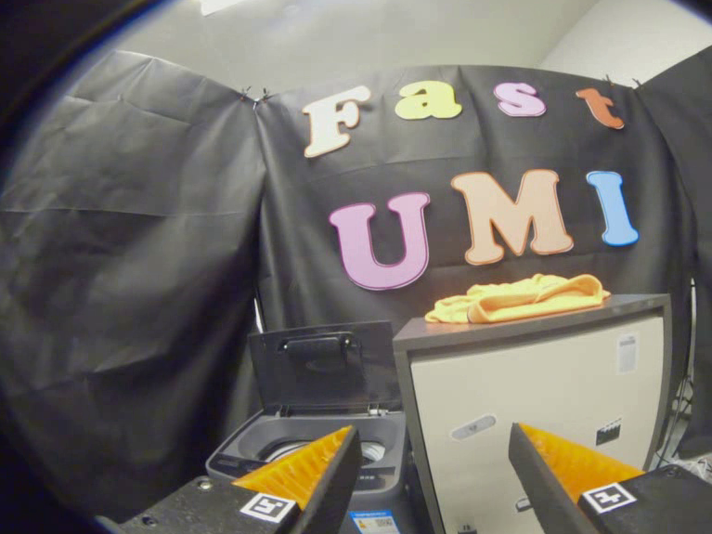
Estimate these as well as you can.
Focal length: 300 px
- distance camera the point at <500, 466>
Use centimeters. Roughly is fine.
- Its depth is about 26 cm.
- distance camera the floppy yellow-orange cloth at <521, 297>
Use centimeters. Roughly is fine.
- Its depth is about 32 cm.
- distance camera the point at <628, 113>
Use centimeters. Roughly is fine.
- Its depth is about 66 cm.
